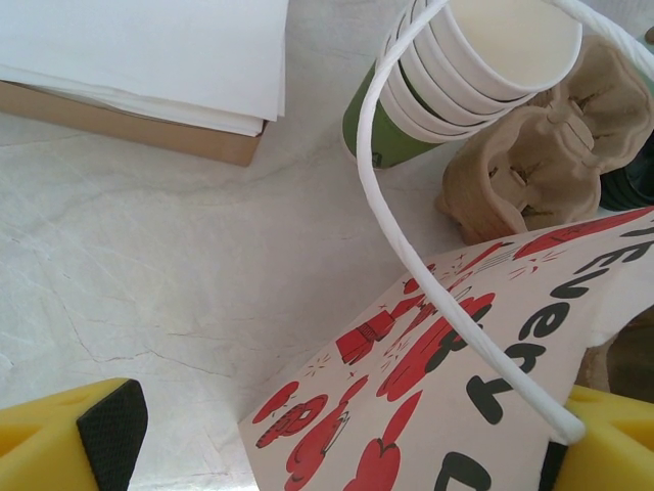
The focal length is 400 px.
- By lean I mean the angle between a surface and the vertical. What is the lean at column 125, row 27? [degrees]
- 88 degrees
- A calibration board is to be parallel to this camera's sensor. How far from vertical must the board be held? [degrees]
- 69 degrees
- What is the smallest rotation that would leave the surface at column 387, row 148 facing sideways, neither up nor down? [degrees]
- 6 degrees
